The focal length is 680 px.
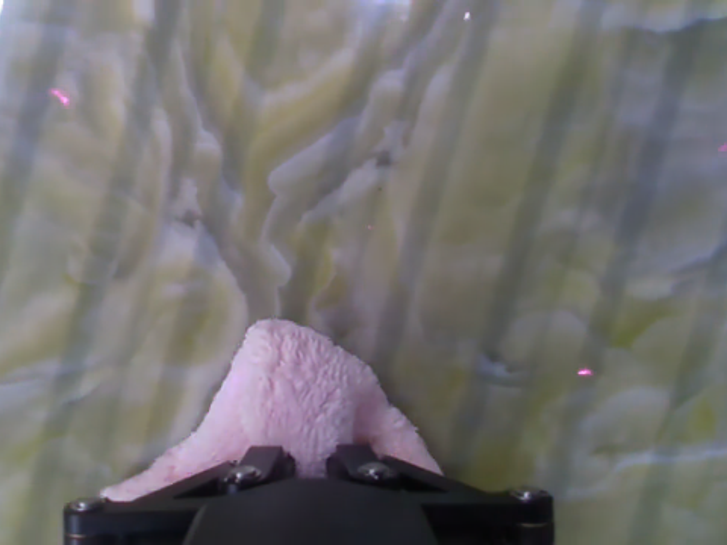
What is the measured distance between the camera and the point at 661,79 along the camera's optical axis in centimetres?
26.7

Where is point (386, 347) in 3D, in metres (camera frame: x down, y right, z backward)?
(0.030, 0.009, -0.274)

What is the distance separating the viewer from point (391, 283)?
0.273 metres

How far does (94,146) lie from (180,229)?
0.048 m

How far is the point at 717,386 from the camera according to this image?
0.906ft

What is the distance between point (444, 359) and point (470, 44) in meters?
0.123

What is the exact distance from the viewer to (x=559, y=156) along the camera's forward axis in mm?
269

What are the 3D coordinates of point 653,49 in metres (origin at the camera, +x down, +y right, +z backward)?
(-0.085, 0.109, -0.266)

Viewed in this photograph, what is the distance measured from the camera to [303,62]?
26.6cm

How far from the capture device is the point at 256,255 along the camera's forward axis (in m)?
0.271

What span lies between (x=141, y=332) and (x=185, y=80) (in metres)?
0.102

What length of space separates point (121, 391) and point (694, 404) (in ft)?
0.745

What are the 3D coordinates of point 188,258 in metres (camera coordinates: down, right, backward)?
(-0.006, -0.070, -0.271)

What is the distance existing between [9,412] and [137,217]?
9.7cm

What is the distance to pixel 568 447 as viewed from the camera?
278mm

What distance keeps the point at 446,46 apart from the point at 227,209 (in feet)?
0.348

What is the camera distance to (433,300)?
273 mm

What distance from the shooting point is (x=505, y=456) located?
10.93 inches
